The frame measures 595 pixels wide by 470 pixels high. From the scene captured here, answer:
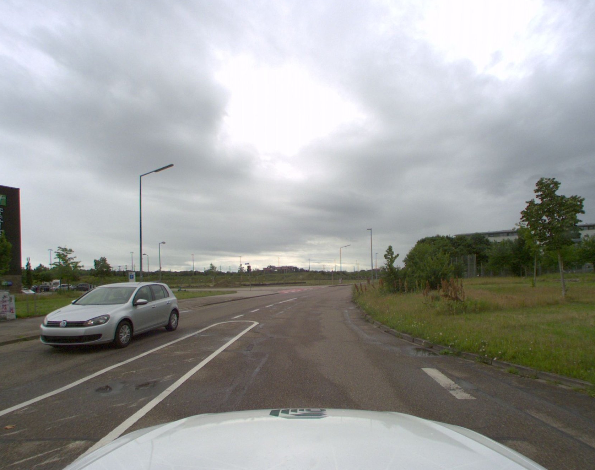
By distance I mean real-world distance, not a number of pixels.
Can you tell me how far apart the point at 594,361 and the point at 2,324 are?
15274 millimetres

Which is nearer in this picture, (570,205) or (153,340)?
(153,340)

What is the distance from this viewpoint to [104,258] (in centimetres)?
5837

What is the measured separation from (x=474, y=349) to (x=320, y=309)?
1041 centimetres

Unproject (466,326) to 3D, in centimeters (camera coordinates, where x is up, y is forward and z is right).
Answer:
(-232, 865, 431)

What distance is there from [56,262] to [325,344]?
4177cm

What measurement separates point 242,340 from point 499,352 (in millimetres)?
5266

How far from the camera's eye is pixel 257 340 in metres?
7.93

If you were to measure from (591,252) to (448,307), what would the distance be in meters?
84.1

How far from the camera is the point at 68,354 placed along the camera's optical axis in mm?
6605

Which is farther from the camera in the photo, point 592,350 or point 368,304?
point 368,304

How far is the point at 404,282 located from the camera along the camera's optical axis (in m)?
20.2

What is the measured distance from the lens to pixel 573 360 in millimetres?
5260

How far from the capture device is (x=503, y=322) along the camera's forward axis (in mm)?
8775

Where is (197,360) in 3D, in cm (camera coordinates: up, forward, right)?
(-227, 607, -184)

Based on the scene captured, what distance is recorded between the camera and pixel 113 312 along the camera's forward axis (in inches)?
307

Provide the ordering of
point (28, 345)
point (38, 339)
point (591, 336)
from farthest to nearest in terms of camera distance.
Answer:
point (38, 339) → point (28, 345) → point (591, 336)

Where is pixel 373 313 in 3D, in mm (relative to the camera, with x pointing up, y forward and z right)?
(-2914, 12673, 2824)

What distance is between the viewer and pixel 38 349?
23.0ft

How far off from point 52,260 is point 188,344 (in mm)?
40253

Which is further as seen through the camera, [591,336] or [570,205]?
[570,205]

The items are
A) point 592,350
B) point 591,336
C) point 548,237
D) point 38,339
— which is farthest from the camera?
point 548,237

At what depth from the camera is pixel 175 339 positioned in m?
8.26
